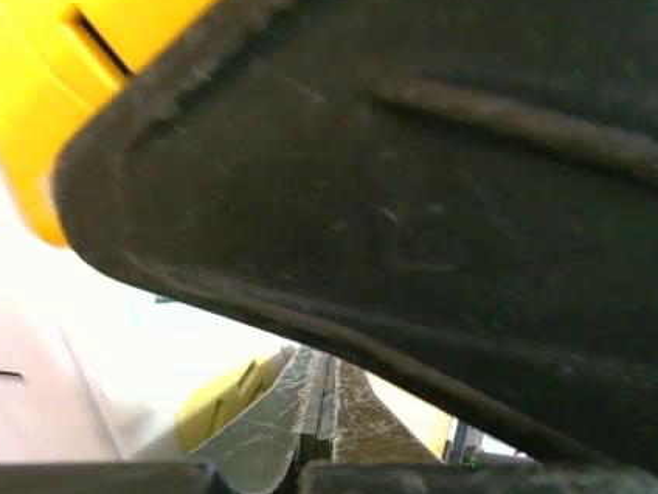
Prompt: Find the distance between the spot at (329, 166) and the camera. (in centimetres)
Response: approximately 4.4 cm

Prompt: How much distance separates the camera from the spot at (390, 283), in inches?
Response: approximately 1.8 in

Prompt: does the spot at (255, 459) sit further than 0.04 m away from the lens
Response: yes

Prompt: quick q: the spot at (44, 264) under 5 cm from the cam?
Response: no

